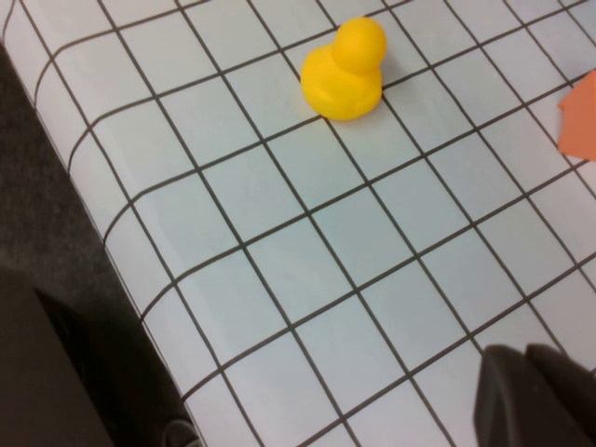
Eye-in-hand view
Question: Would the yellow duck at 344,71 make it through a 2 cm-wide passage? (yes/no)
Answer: No.

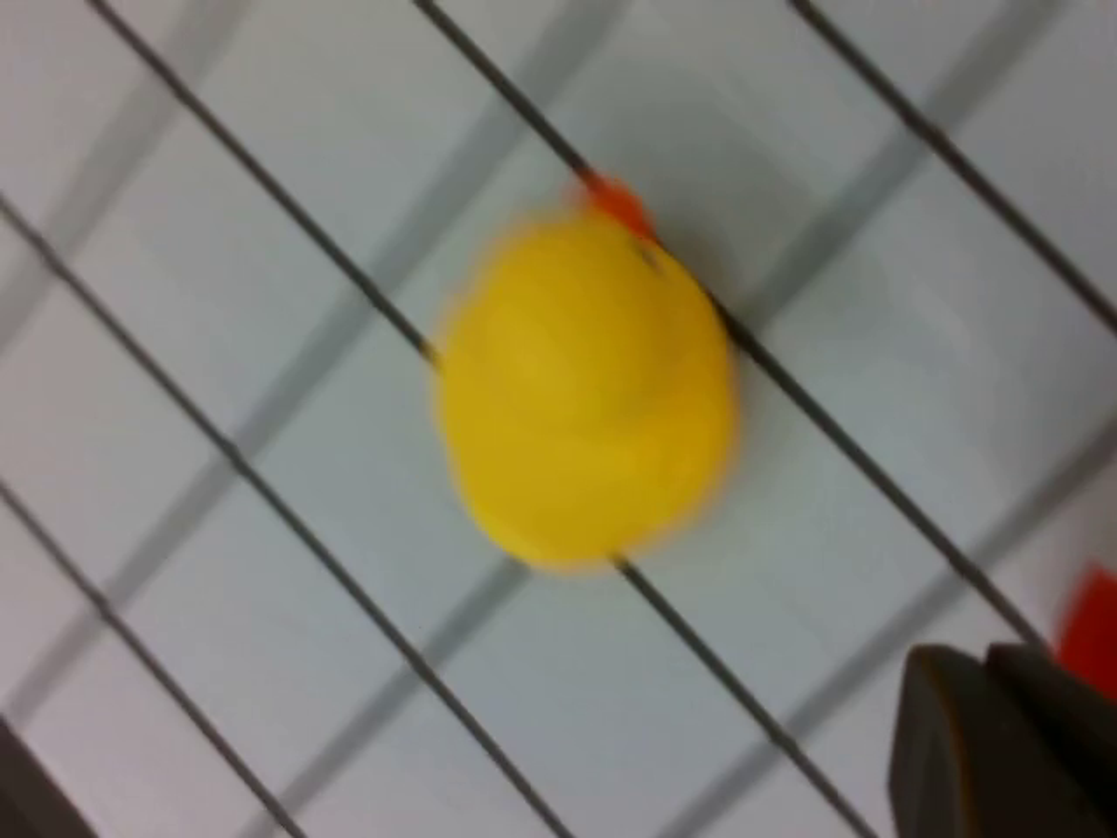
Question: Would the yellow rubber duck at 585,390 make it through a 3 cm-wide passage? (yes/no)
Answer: No.

